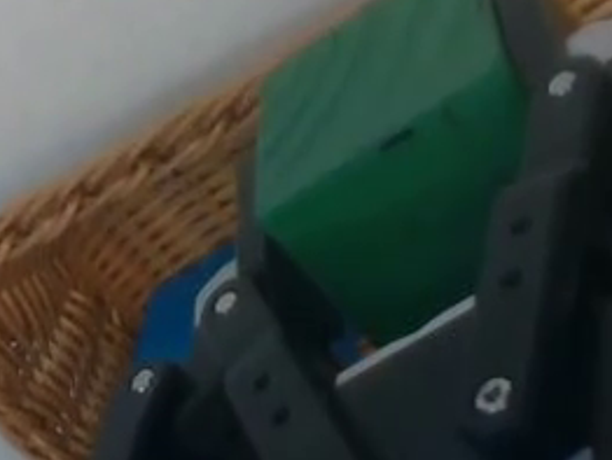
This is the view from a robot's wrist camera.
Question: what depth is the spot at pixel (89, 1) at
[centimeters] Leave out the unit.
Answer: 41.9

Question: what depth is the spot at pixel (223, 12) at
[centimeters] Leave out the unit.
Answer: 41.9

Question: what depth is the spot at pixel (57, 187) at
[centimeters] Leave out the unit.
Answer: 38.5

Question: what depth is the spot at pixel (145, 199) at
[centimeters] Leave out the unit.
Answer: 44.3

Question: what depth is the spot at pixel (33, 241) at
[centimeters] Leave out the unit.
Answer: 39.2

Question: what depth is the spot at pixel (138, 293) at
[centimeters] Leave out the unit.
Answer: 46.4

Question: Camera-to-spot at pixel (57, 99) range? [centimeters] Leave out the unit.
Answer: 43.8

